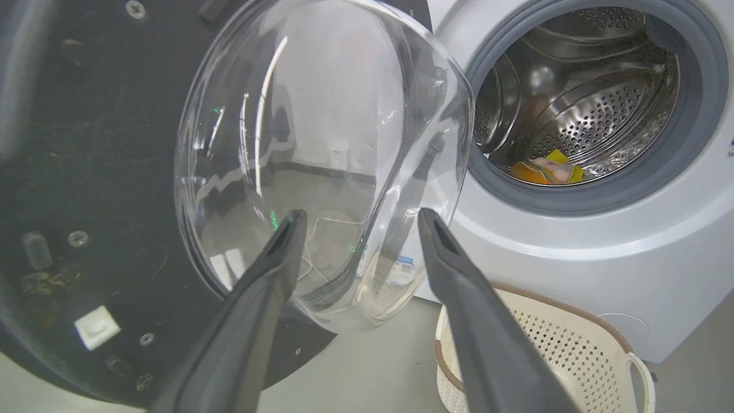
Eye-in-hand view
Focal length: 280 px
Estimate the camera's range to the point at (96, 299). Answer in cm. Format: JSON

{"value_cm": 13.6}

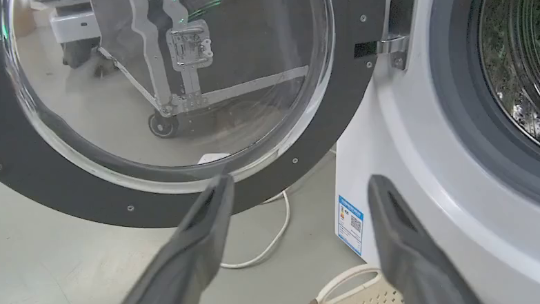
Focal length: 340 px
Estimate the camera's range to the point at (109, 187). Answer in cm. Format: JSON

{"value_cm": 38.1}

